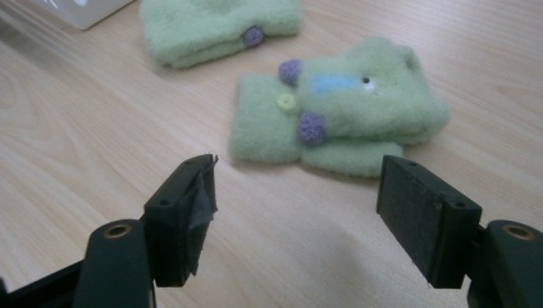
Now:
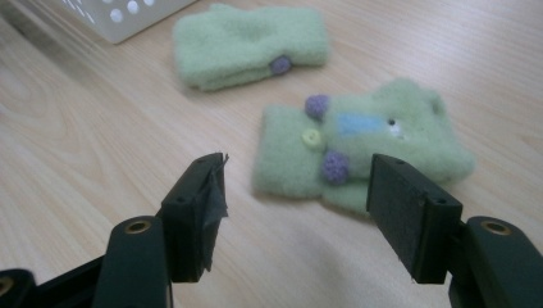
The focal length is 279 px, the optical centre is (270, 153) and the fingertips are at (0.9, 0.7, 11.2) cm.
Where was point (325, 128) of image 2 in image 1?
[299, 91]
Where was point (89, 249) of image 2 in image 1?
[67, 231]
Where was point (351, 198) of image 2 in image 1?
[330, 157]
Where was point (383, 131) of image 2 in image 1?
[357, 88]
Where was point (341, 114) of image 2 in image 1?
[314, 76]
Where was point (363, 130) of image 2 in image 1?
[336, 88]
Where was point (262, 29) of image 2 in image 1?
[231, 1]
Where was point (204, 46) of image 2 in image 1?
[172, 22]
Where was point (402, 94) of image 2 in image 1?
[375, 51]
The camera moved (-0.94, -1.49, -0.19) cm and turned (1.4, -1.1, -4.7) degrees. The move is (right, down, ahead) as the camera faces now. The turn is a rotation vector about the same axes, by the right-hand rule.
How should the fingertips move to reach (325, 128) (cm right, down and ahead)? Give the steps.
In image 1: (299, 91)
Lens distortion: small
With the camera's turn undone = (299, 91) rotated by (-1.4, 1.1, 4.7) degrees = (309, 101)
Shift in y = 101 - 128 = -27 px
Pixels from centre = 101 - 153 = -52 px
Depth = (focal length × move down - pixels from centre × move ahead) / shift = (279 × (-1.49) - (-52) × (-0.19)) / (-27) = (-415.71 - 9.88) / (-27) = -425.59 / (-27) = 15.8 cm
Right of the camera = (x - centre x) × depth / focal length = (325 - 270) × 15.8 / 279 = 3.1 cm
Down from the camera = (y - centre y) × depth / focal length = (128 - 153) × 15.8 / 279 = -1.4 cm
Offset = (right, down, depth) - fingertips = (3.1, -1.4, 15.8) - (0.9, 0.7, 11.2) = (2.2, -2.1, 4.6) cm
Between the fingers? no
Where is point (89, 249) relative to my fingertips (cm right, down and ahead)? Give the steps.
In image 1: (67, 231)
Lens distortion: small
With the camera's turn undone = (67, 231) rotated by (-1.4, 1.1, 4.7) degrees = (68, 221)
Shift in y = 221 - 249 = -28 px
Pixels from centre = 221 - 153 = 68 px
Depth = (focal length × move down - pixels from centre × move ahead) / shift = (279 × (-1.49) - 68 × (-0.19)) / (-28) = (-415.71 - (-12.92)) / (-28) = -402.79 / (-28) = 14.4 cm
Right of the camera ≈ -9.5 cm
Down from the camera ≈ 5.0 cm
Offset = (right, down, depth) - fingertips = (-9.5, 5.0, 14.4) - (0.9, 0.7, 11.2) = (-10.4, 4.3, 3.2) cm
Between the fingers? no
